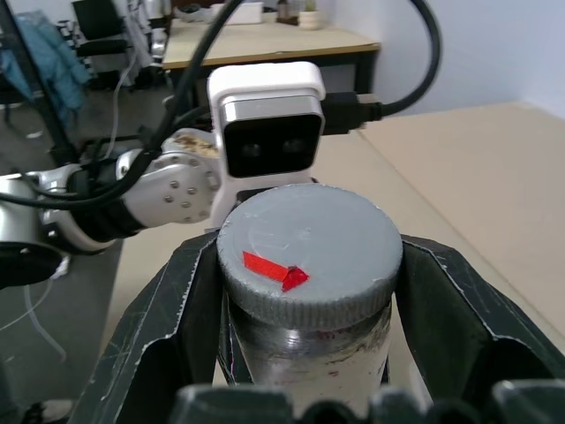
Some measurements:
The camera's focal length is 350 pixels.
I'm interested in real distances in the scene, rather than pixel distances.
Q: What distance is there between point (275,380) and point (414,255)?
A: 4.9 cm
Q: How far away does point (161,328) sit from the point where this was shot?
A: 6.0 cm
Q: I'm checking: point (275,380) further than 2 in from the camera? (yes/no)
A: Yes
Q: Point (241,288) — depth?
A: 7.8 cm
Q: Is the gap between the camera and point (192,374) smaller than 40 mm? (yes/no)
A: No
